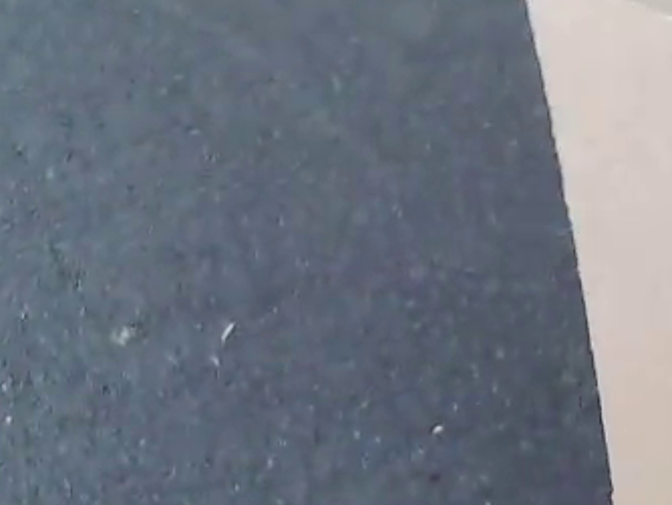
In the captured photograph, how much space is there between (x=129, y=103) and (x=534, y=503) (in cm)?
14.6

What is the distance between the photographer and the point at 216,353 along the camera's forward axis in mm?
269

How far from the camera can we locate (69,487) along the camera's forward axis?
0.26 m

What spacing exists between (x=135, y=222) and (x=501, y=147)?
0.10 m

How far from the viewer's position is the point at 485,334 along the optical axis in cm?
27.3

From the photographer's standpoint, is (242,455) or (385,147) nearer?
(242,455)

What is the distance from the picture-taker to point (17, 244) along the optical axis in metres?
0.27

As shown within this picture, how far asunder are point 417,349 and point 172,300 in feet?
0.20

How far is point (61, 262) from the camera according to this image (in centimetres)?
27.3

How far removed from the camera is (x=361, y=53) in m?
0.29

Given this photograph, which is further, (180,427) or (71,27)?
(71,27)

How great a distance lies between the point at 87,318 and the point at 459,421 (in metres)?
0.10

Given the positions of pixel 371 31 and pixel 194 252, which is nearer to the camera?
pixel 194 252

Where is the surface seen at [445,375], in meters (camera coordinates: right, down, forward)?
(0.027, 0.030, 0.270)

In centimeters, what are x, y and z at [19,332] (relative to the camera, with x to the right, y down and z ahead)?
(-8.0, 1.9, 26.7)

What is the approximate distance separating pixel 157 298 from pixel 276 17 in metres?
0.08

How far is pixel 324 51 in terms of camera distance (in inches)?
11.55

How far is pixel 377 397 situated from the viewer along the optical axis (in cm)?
26.7

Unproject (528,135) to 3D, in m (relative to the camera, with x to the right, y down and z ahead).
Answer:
(0.050, -0.031, 0.289)

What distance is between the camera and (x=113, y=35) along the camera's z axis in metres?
0.29

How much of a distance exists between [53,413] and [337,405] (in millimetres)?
70
